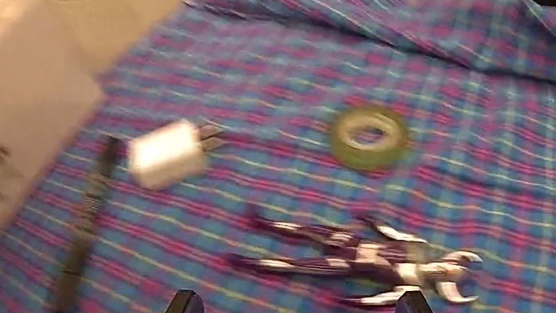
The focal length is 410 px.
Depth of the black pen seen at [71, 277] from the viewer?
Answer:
22 centimetres
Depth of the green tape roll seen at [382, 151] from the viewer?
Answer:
24 centimetres
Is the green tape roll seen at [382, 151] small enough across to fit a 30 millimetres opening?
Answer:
no
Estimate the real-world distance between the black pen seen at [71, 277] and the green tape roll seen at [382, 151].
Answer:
20 centimetres
